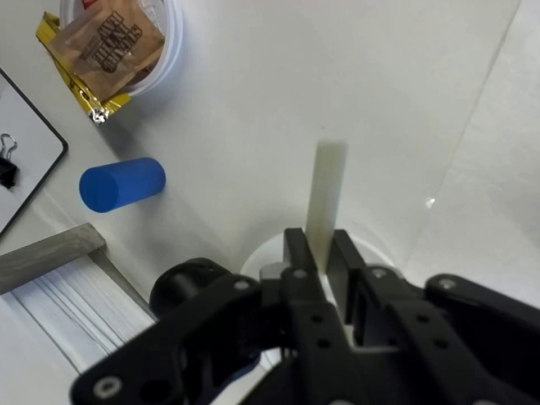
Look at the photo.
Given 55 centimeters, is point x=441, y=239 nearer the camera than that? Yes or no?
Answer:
Yes
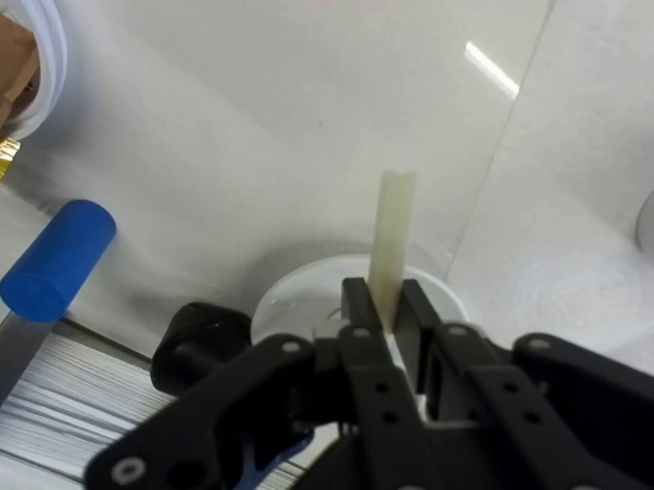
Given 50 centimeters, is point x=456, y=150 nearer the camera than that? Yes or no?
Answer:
Yes
